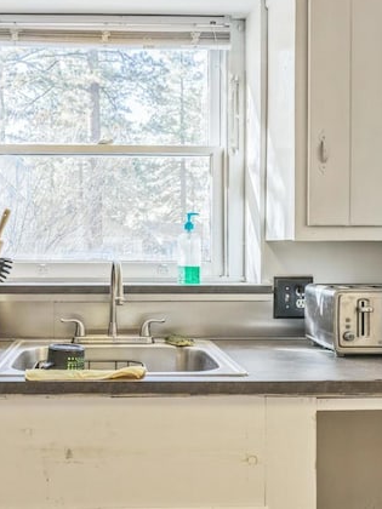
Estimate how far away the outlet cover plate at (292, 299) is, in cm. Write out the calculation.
Edges: (292, 275), (292, 318)
Real size: about 14.8 cm
Apparent size = 318 - 275 = 43 px
Focal length: about 530 px
Distance from the camera = focal length * real size / apparent size = 530 * 14.8 / 43 = 182.4 cm
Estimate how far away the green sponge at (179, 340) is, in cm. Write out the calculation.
Edges: (164, 337), (194, 344)
Real size: about 10.0 cm
Apparent size = sqrt((194 - 164)^2 + (344 - 337)^2) = 31 px
Distance from the camera = focal length * real size / apparent size = 530 * 10.0 / 31 = 171.0 cm
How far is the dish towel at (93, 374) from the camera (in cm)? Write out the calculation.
Edges: (24, 375), (146, 373)
Real size: about 28.9 cm
Apparent size = sqrt((146 - 24)^2 + (375 - 373)^2) = 122 px
Distance from the camera = focal length * real size / apparent size = 530 * 28.9 / 122 = 125.5 cm
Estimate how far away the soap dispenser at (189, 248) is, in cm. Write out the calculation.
Edges: (189, 211), (189, 284)
Real size: about 27.1 cm
Apparent size = 284 - 211 = 73 px
Distance from the camera = focal length * real size / apparent size = 530 * 27.1 / 73 = 196.8 cm
